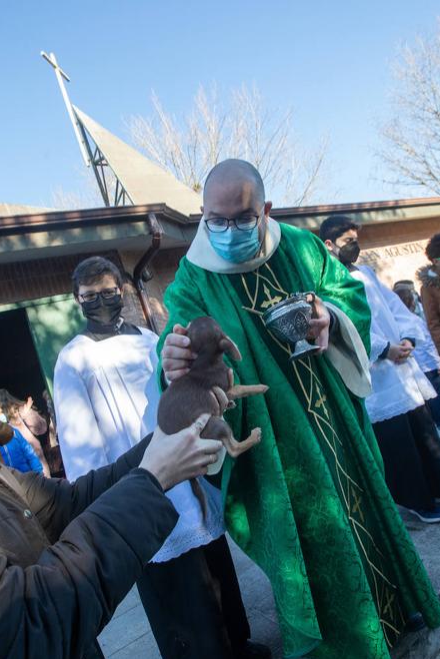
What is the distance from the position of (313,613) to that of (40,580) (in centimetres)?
142

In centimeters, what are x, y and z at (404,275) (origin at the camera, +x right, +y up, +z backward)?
(479, 142, -1227)

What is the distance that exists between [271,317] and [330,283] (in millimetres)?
707

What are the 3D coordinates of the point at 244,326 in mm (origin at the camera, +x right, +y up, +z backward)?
(122, 18, -2339)

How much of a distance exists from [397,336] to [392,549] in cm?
216

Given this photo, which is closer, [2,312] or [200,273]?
[200,273]

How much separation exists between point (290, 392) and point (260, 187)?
1.00m

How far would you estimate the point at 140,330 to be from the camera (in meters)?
3.13

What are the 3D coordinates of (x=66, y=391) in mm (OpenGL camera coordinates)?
(-906, -368, -2691)

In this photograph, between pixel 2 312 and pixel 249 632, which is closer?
pixel 249 632

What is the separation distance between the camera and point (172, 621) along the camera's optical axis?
2.34m

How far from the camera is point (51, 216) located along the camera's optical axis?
6010 millimetres

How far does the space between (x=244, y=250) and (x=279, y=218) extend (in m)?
7.27

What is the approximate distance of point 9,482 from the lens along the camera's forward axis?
1.45 metres

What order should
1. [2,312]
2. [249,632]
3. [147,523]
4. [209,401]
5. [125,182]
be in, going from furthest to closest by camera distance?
[125,182] > [2,312] > [249,632] > [209,401] > [147,523]

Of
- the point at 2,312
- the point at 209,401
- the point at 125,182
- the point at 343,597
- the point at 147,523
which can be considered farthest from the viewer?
the point at 125,182

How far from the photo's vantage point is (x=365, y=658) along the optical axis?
2010mm

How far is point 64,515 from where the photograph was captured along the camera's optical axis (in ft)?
5.63

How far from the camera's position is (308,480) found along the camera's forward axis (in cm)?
216

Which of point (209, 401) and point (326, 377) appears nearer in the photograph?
point (209, 401)

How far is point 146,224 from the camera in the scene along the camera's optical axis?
22.3 ft

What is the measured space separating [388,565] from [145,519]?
1.80 metres

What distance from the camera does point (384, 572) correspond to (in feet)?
7.84
